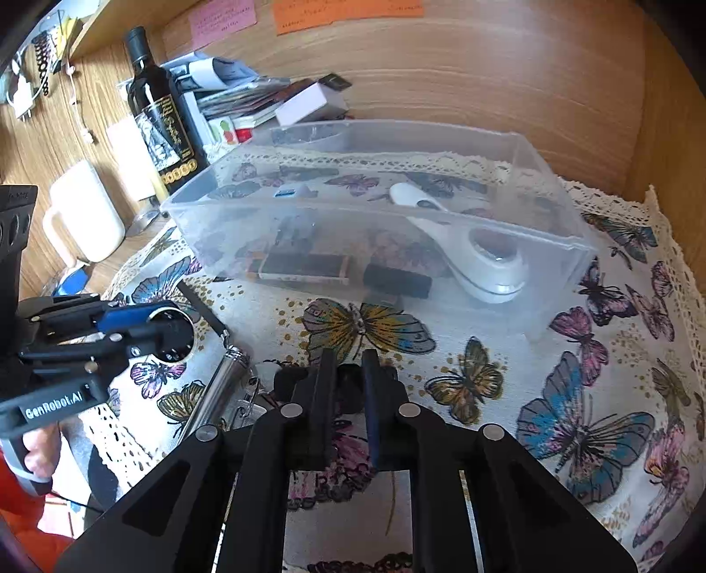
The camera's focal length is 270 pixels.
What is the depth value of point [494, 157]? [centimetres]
22

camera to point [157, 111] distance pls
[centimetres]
21

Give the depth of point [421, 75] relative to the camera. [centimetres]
26

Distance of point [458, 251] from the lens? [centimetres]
11

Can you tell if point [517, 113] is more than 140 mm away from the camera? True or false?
true

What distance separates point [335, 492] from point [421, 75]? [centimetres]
41

